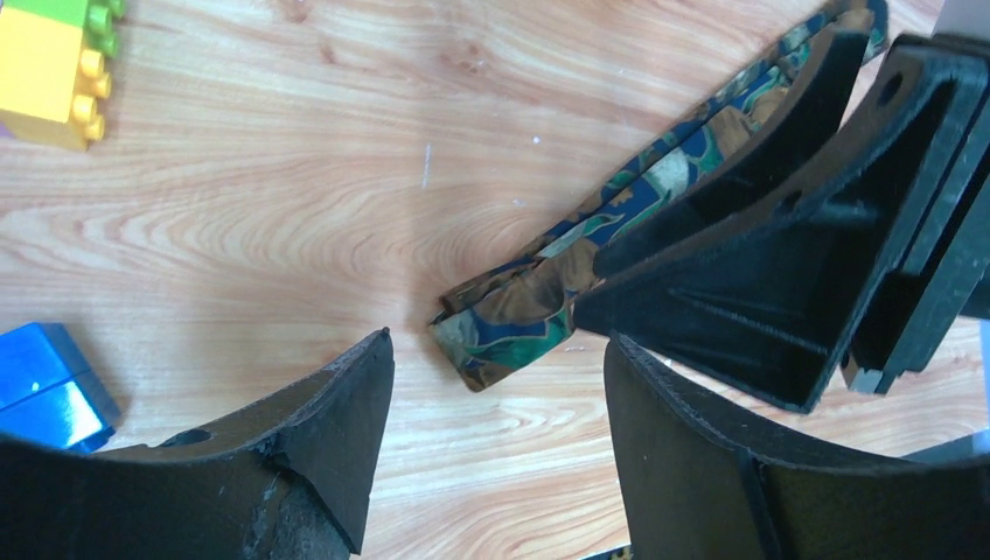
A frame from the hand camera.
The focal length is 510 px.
Please estimate the fingertips' distance from the fabric at pixel (x=503, y=321).
Answer:
Roughly 71 mm
Please estimate the fingertips' distance from the blue block at pixel (x=60, y=411).
Answer:
Roughly 134 mm
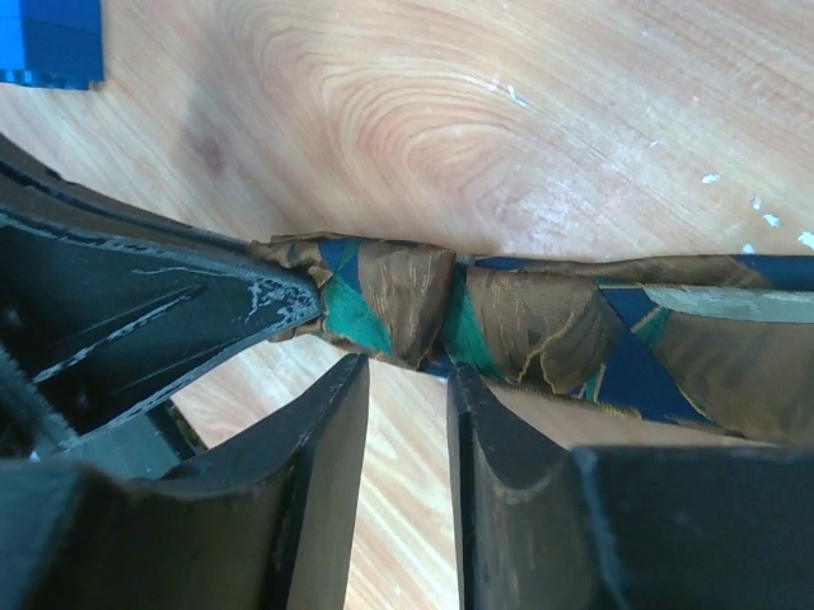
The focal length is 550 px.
Please estimate the fingertips' distance from the fabric at pixel (x=798, y=350).
Answer:
Roughly 90 mm
Please estimate the fingertips' distance from the blue block at pixel (x=22, y=51).
Answer:
Roughly 204 mm
